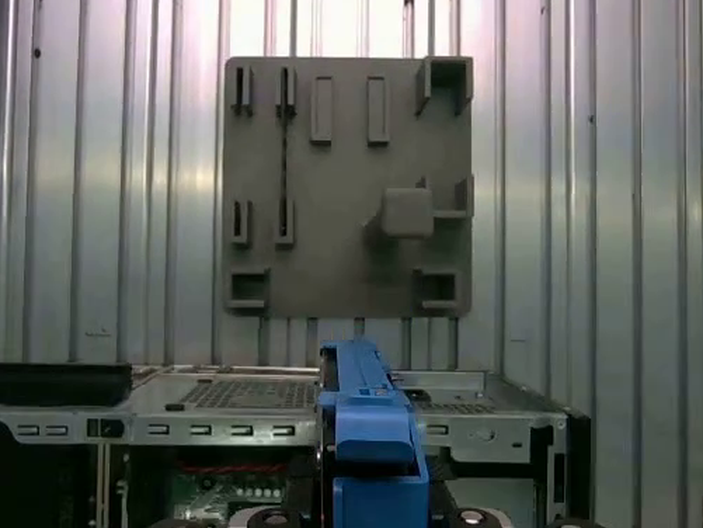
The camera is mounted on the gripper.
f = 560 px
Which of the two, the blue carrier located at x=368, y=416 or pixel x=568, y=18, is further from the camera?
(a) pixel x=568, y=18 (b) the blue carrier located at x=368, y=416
(a) pixel x=568, y=18
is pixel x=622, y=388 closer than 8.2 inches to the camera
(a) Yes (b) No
(b) No
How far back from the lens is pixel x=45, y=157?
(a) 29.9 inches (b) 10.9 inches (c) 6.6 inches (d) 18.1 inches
(d) 18.1 inches
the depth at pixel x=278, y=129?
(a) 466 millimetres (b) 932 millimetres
(a) 466 millimetres
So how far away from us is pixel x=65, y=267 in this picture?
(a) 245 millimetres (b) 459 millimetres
(b) 459 millimetres
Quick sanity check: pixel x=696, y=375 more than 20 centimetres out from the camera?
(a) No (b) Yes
(b) Yes
